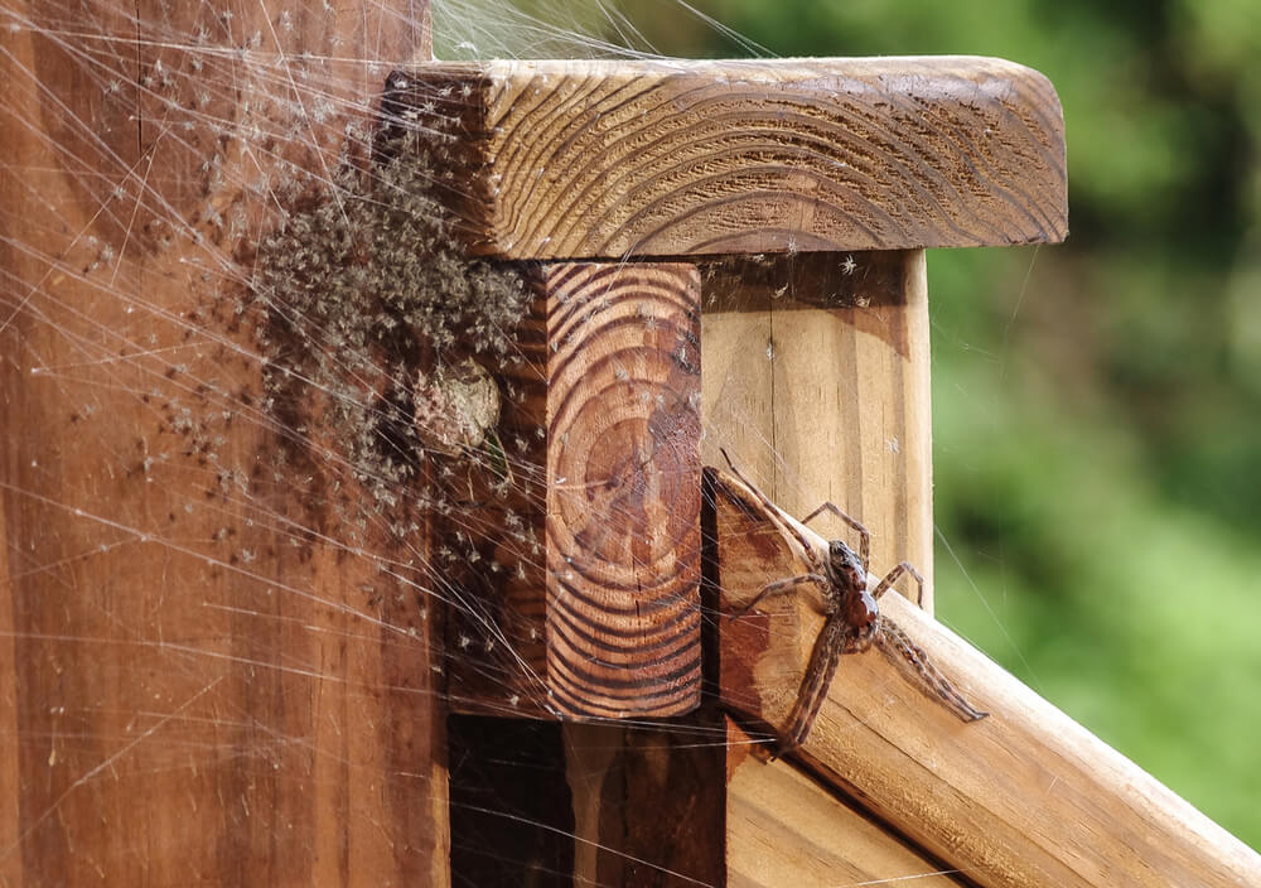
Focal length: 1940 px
camera range to the wooden rail cap at (747, 153) - 15 inches
distance camera to the spider at (846, 617) - 16 inches
the vertical wooden board at (622, 491) depth estimate - 15 inches
